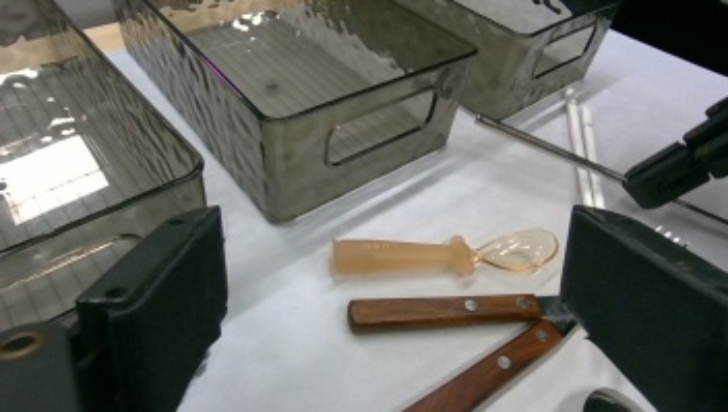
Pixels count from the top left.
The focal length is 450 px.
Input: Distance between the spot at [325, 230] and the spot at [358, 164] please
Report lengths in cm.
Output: 4.5 cm
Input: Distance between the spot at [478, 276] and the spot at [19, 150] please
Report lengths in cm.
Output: 29.7 cm
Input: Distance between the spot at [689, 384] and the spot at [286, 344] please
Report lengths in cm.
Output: 17.4 cm
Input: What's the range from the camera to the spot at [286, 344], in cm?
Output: 21.4 cm
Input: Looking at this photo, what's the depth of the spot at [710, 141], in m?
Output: 0.260 m
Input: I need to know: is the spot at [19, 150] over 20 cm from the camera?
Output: yes
